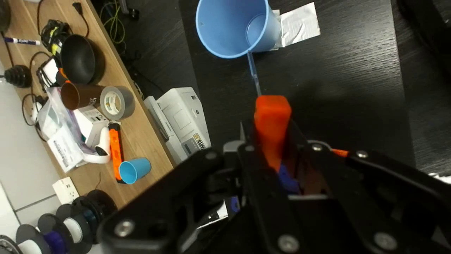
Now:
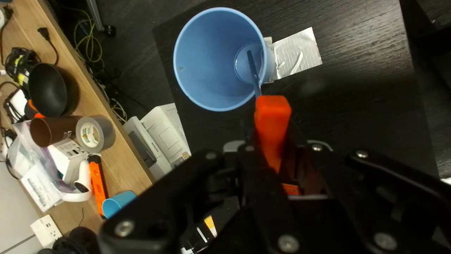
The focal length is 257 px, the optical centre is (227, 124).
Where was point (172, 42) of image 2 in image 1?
[194, 13]
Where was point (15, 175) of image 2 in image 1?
[43, 137]
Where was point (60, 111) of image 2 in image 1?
[87, 80]
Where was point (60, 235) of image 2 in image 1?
[77, 195]
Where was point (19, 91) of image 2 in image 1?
[52, 60]
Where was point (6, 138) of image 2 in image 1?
[36, 103]
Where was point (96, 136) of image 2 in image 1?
[118, 105]
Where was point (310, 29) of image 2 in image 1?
[312, 3]
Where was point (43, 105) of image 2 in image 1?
[72, 73]
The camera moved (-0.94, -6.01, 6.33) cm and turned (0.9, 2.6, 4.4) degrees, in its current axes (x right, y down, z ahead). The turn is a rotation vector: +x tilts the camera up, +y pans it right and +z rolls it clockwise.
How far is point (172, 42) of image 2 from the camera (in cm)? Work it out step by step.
Match in image 1: (194, 13)
Lens distortion: small
Corrected for the turn = (194, 13) rotated by (-0.9, -2.6, -4.4) degrees = (174, 20)
Shift in y = 20 - 42 = -22 px
Pixels from centre = 20 - 124 = -104 px
Depth = (focal length * move down - pixels from centre * move ahead) / shift = (257 * (-6.01) - (-104) * 6.33) / (-22) = (-1544.57 - (-658.32)) / (-22) = -886.25 / (-22) = 40.3 cm
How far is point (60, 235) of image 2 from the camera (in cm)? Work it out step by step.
Match in image 1: (77, 195)
Lens distortion: small
Corrected for the turn = (77, 195) rotated by (-0.9, -2.6, -4.4) degrees = (66, 214)
Shift in y = 214 - 235 = -21 px
Pixels from centre = 214 - 124 = 90 px
Depth = (focal length * move down - pixels from centre * move ahead) / shift = (257 * (-6.01) - 90 * 6.33) / (-21) = (-1544.57 - 569.7) / (-21) = -2114.27 / (-21) = 100.7 cm
